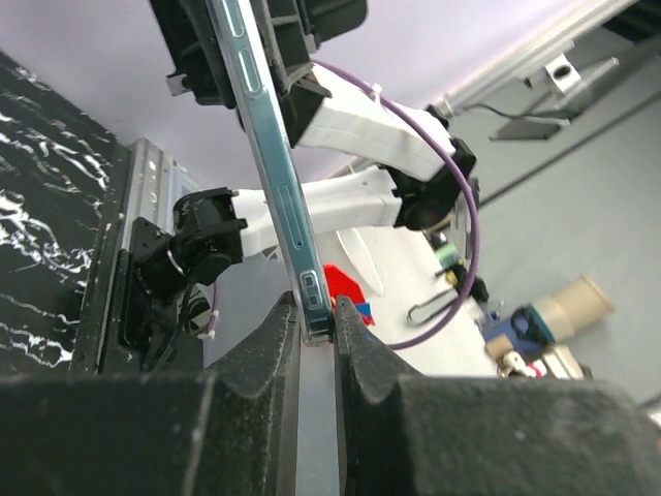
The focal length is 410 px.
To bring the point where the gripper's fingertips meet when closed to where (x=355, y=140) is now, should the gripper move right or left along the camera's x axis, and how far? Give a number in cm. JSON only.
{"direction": "right", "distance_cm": 3.3}

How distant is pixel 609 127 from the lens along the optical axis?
2.789 meters

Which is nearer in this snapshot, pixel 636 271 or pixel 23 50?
pixel 23 50

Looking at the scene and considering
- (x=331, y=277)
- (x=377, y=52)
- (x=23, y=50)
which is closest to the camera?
(x=23, y=50)

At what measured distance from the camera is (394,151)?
416mm

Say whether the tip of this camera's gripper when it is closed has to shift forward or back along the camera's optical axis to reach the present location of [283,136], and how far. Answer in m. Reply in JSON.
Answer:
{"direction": "back", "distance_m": 0.039}

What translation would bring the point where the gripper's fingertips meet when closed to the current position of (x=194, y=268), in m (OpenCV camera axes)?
(-0.137, 0.000, 0.290)

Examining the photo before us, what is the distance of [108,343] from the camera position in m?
0.406

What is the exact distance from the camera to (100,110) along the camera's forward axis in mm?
602

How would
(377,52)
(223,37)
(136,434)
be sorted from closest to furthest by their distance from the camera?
(136,434)
(223,37)
(377,52)

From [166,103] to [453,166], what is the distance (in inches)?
17.88

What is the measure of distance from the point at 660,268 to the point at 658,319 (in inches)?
12.31

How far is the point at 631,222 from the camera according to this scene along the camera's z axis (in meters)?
2.440

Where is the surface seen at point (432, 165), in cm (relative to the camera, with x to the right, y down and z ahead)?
(12.0, -9.4, 44.4)

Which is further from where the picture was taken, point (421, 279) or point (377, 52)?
point (421, 279)

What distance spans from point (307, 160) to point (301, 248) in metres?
0.675

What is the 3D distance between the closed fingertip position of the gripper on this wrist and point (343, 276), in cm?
83.0

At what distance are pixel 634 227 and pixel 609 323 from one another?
0.640m

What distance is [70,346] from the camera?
1.202ft

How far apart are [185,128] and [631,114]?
10.626 ft

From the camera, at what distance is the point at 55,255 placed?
15.91 inches

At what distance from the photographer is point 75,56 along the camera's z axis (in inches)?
21.40

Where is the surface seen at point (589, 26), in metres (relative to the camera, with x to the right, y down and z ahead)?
(0.442, -0.373, 0.663)

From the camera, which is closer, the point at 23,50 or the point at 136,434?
the point at 136,434

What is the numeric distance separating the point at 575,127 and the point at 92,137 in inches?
128.92

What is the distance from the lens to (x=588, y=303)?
2.078 meters

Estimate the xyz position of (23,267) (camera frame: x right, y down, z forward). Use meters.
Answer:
(-0.276, 0.015, 0.368)
